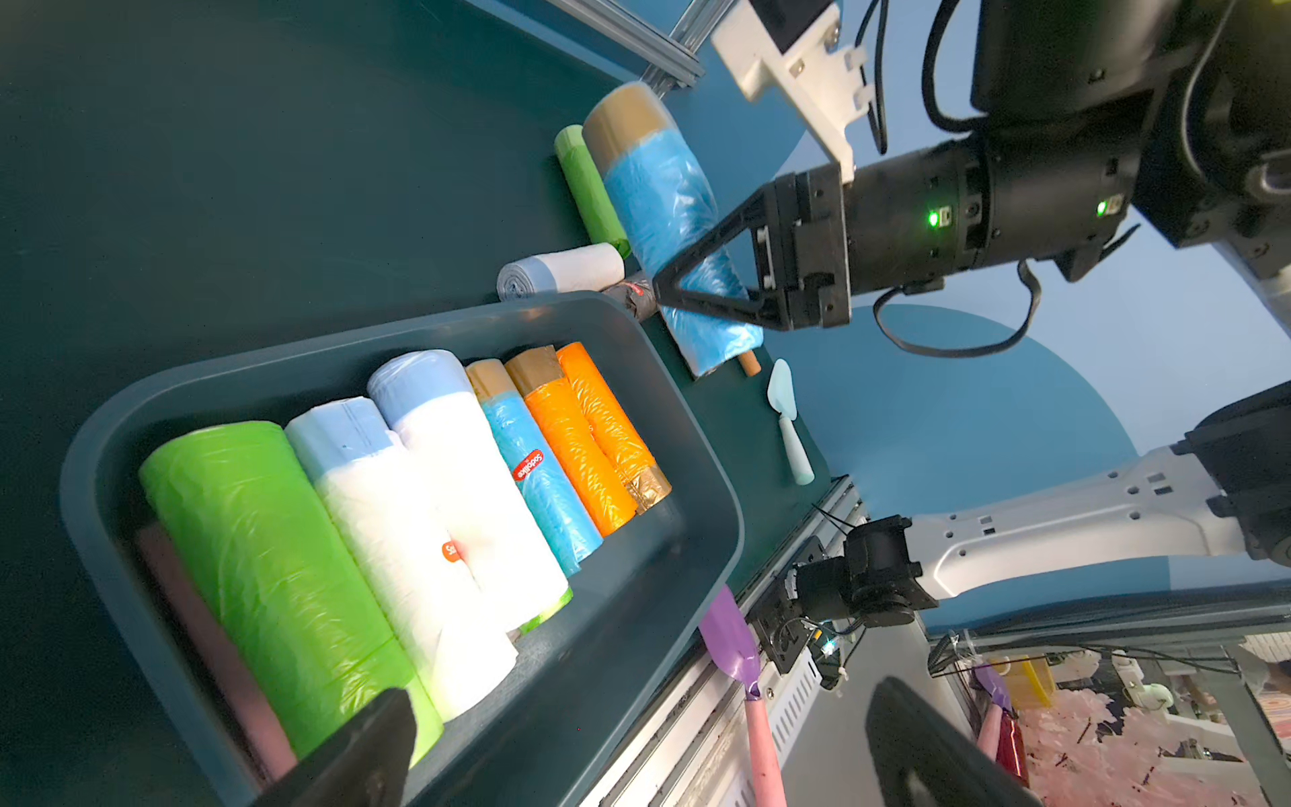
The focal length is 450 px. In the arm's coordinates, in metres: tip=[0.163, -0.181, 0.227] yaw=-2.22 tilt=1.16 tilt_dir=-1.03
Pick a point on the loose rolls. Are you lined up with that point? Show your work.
Loose rolls: at (561, 270)
Going straight down, the gripper lands at: (368, 716)
Offset right in the image ≈ 0.055 m
Offset up in the image ≈ 0.319 m
Image right, in the arm's axes = (cos(yaw), sin(yaw)) = (cos(-2.22), sin(-2.22)) = (-0.605, -0.797)
Image up, in the arm's axes = (-sin(yaw), cos(yaw)) = (0.797, -0.605)
Move = offset right * image right + offset up * image up = 0.055 * (-0.605, -0.797) + 0.319 * (0.797, -0.605) = (0.221, -0.237) m
New position = tip + move = (0.163, -0.181) + (0.221, -0.237) = (0.384, -0.418) m
Distance to move = sqrt(0.221^2 + (-0.237)^2) = 0.324 m
Lined up (within 0.02 m)? 0.324 >= 0.02, so no
